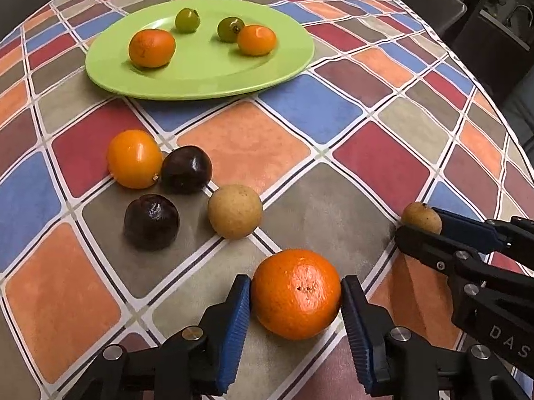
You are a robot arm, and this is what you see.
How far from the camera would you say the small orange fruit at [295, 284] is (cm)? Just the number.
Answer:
11
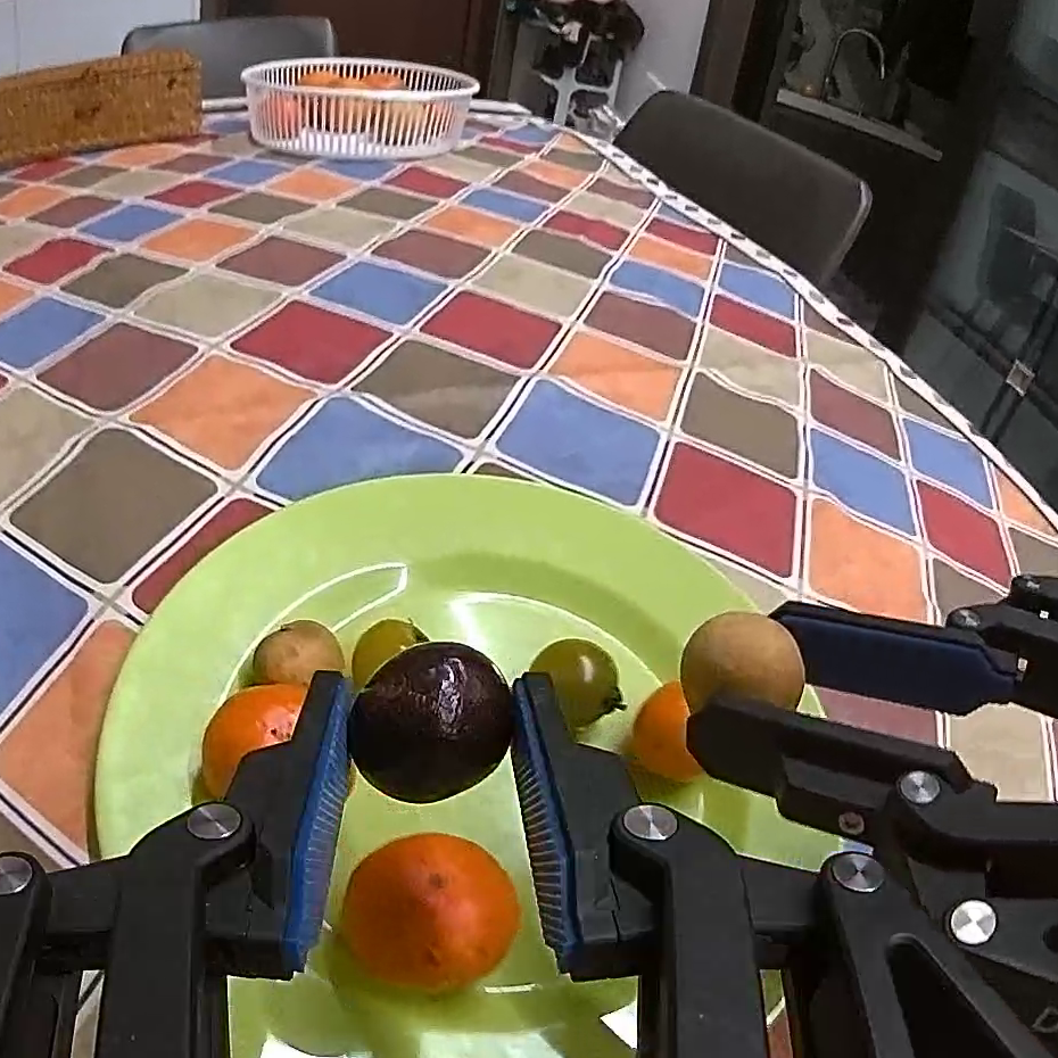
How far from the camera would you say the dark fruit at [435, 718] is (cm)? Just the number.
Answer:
11
